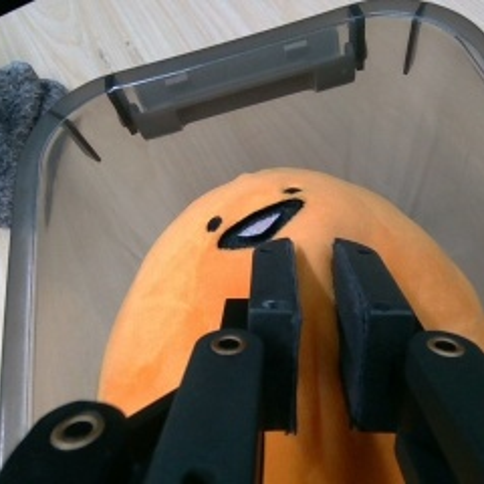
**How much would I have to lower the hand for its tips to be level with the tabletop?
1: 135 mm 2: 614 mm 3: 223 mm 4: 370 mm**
1: 135 mm

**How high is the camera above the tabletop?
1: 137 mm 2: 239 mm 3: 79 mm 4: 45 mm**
2: 239 mm

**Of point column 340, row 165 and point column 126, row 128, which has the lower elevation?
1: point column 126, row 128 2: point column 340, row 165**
2: point column 340, row 165

